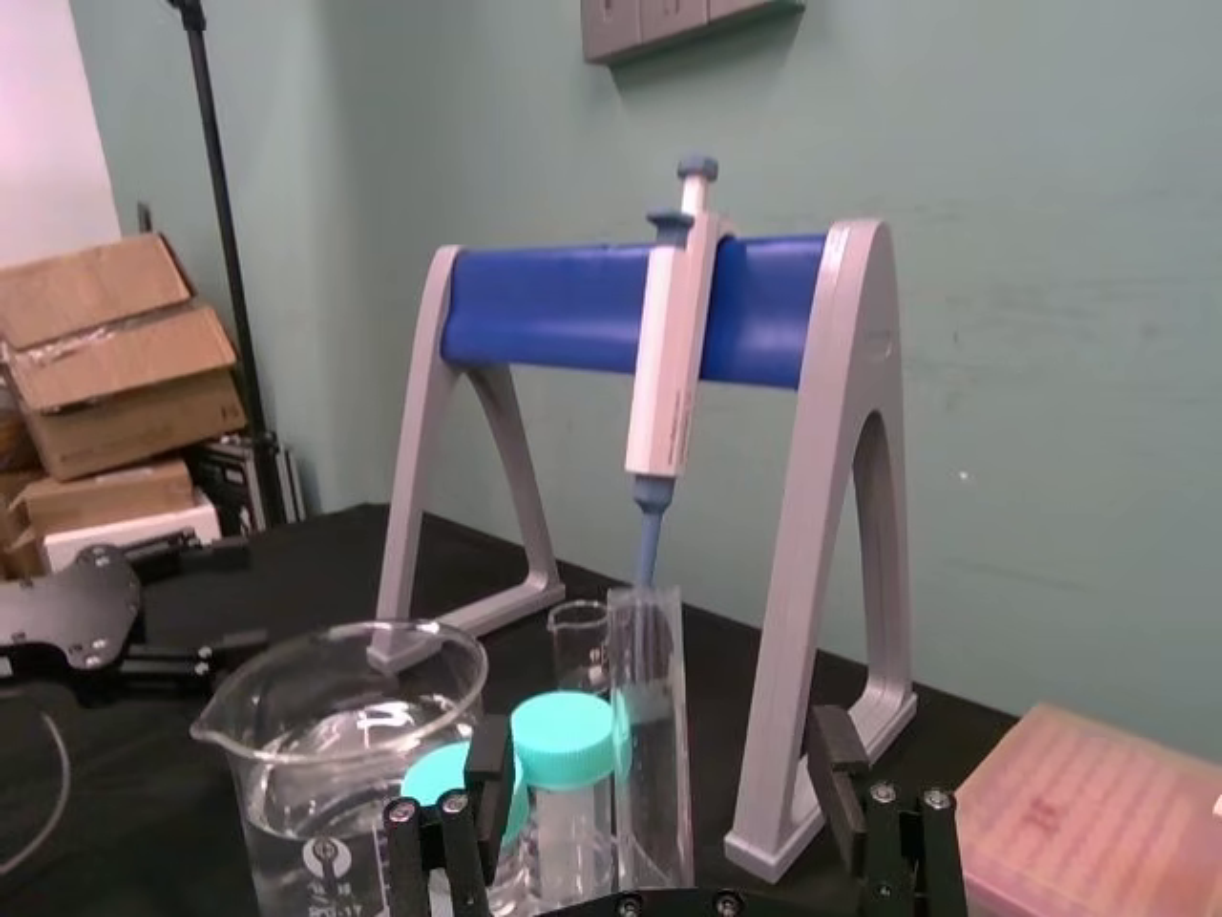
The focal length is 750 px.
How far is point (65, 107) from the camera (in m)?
2.19
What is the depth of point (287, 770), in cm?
22.8
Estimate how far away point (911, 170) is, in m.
0.67
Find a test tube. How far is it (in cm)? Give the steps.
Position in the image: (642, 616)
Edge pixels: (615, 739), (685, 736)
Span in pixels = sqrt((685 - 615)^2 + (739 - 736)^2) = 70 px
Actual span ≈ 1.7 cm
Distance = focal length * actual span / span in pixels = 750 * 1.7 / 70 = 18.2 cm
